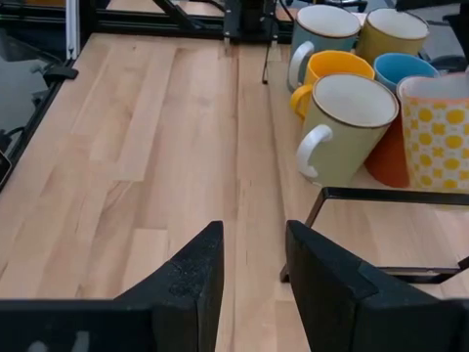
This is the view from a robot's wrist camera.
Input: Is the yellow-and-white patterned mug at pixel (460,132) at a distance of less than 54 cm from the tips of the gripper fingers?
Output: yes
